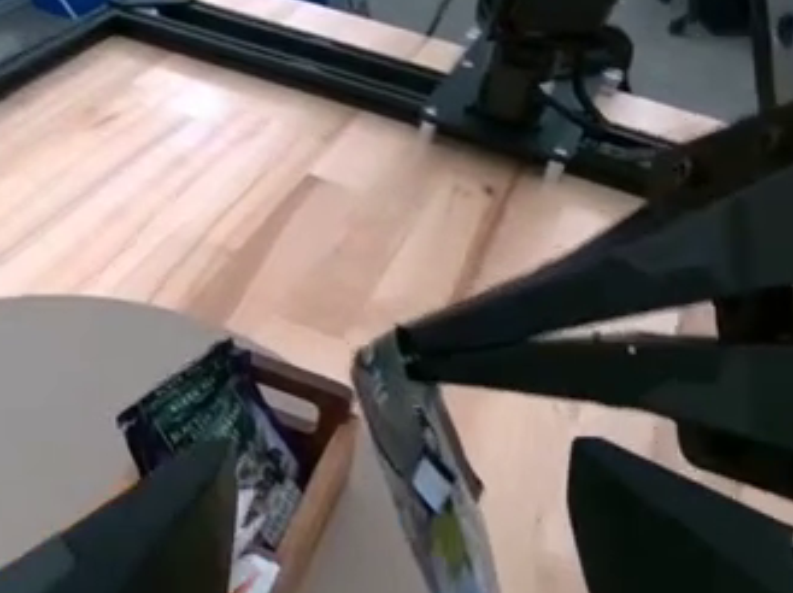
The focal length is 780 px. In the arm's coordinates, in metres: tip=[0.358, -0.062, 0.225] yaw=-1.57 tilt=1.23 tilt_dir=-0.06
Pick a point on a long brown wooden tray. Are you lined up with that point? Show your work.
Long brown wooden tray: pixel (312, 403)
Spot straight below the gripper: below the image
Gap right in the image: about 0.005 m
Gap up in the image: about 0.178 m
Image right, in the arm's axes = (cos(yaw), sin(yaw)) = (cos(-1.57), sin(-1.57)) = (0.001, -1.000)
Image up, in the arm's axes = (-sin(yaw), cos(yaw)) = (1.000, 0.001)
Move = gap right * image right + gap up * image up = 0.005 * (0.001, -1.000) + 0.178 * (1.000, 0.001) = (0.178, -0.005) m
Target = tip + move = (0.358, -0.062) + (0.178, -0.005) = (0.536, -0.067) m
Distance to move = sqrt(0.178^2 + (-0.005)^2) = 0.178 m
Lined up (within 0.02 m)? 0.178 >= 0.02, so no
